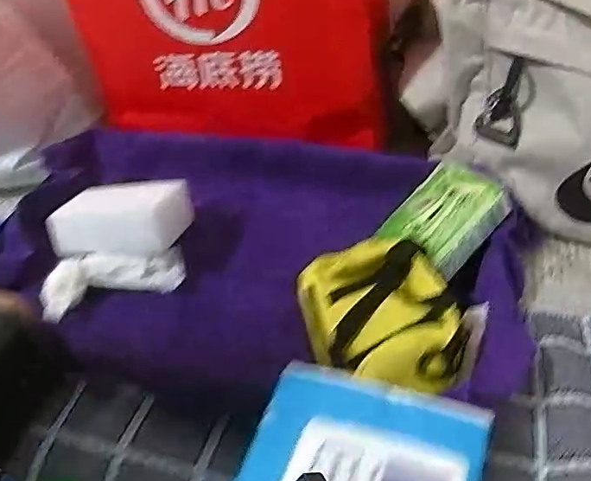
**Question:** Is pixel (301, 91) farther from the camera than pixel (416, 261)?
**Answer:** Yes.

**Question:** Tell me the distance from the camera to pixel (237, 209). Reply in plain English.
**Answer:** From where the picture was taken, pixel (237, 209) is about 38.9 cm away.

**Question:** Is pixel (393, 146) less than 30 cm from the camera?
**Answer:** No.

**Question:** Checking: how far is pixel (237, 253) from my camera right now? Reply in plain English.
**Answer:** The scene depth at pixel (237, 253) is 34.9 cm.

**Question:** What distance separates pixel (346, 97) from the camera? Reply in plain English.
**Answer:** In this image, the depth of pixel (346, 97) is roughly 37.3 cm.

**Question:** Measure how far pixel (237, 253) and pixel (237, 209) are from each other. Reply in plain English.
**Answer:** The distance from pixel (237, 253) to pixel (237, 209) is 5.1 cm.

